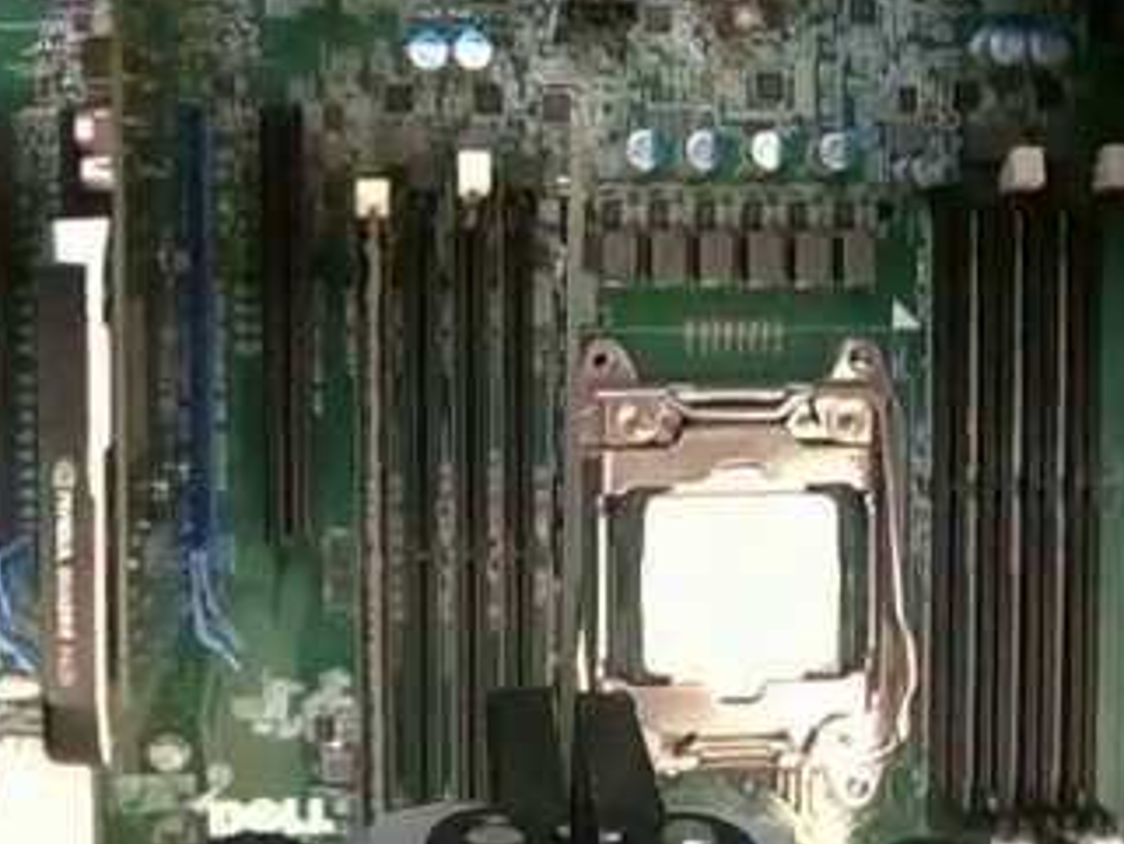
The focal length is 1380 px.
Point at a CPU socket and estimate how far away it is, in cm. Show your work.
Position in the image: (751, 625)
Endpoints: (592, 582), (903, 564)
Size in pixels = sqrt((903 - 592)^2 + (582 - 564)^2) = 312 px
True size ≈ 6.8 cm
Depth = focal length * true size / size in pixels = 1380 * 6.8 / 312 = 30.1 cm
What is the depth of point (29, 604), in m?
0.285
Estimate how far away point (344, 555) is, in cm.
29.3
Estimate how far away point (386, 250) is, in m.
0.288
